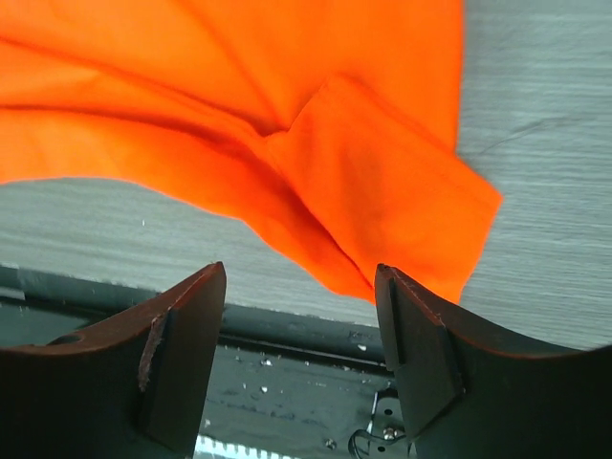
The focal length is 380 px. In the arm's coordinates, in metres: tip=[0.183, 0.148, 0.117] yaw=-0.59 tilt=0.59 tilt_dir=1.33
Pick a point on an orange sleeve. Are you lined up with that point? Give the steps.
Orange sleeve: at (151, 95)
Going straight down, the gripper lands at: (328, 225)
Error right in the image ≈ -0.117 m
Error up in the image ≈ 0.069 m
Image right, in the arm's axes = (cos(yaw), sin(yaw)) = (cos(-0.59), sin(-0.59)) = (0.831, -0.556)
Image up, in the arm's axes = (-sin(yaw), cos(yaw)) = (0.556, 0.831)
Move = error right × image right + error up × image up = -0.117 × (0.831, -0.556) + 0.069 × (0.556, 0.831) = (-0.059, 0.122) m
Target = tip + move = (0.183, 0.148) + (-0.059, 0.122) = (0.124, 0.270) m
Distance to move = √((-0.059)² + 0.122²) = 0.136 m
Lined up (within 0.02 m)? 0.136 ≥ 0.02, so no
